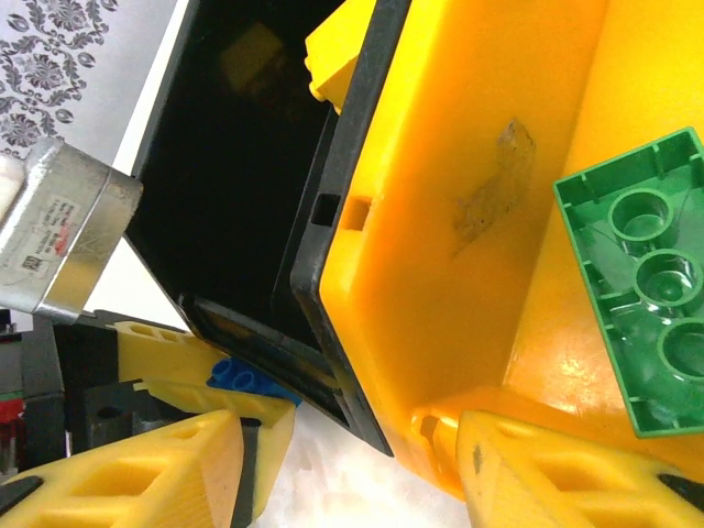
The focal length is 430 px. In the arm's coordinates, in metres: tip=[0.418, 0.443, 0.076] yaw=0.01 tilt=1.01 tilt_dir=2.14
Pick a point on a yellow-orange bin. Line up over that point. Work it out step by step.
Yellow-orange bin: at (462, 220)
Spot straight below the gripper: (396, 431)
Error right in the image ~ 0.024 m
Error up in the image ~ 0.047 m
Image right, in the arm's axes = (cos(yaw), sin(yaw)) = (cos(0.01), sin(0.01)) = (1.000, 0.010)
Image up, in the arm's axes = (-sin(yaw), cos(yaw)) = (-0.010, 1.000)
Move = error right * image right + error up * image up = 0.024 * (1.000, 0.010) + 0.047 * (-0.010, 1.000) = (0.024, 0.047) m
Target = tip + move = (0.418, 0.443) + (0.024, 0.047) = (0.442, 0.490) m
Distance to move = sqrt(0.024**2 + 0.047**2) = 0.053 m
Lined up already (within 0.02 m)? 0.053 >= 0.02, so no
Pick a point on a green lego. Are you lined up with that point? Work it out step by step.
Green lego: at (644, 286)
Spot straight below the gripper: (396, 431)
Error right in the image ~ 0.053 m
Error up in the image ~ 0.034 m
Image right, in the arm's axes = (cos(yaw), sin(yaw)) = (cos(0.01), sin(0.01)) = (1.000, 0.010)
Image up, in the arm's axes = (-sin(yaw), cos(yaw)) = (-0.010, 1.000)
Move = error right * image right + error up * image up = 0.053 * (1.000, 0.010) + 0.034 * (-0.010, 1.000) = (0.053, 0.035) m
Target = tip + move = (0.418, 0.443) + (0.053, 0.035) = (0.471, 0.478) m
Distance to move = sqrt(0.053**2 + 0.035**2) = 0.064 m
Lined up (within 0.02 m)? 0.064 >= 0.02, so no
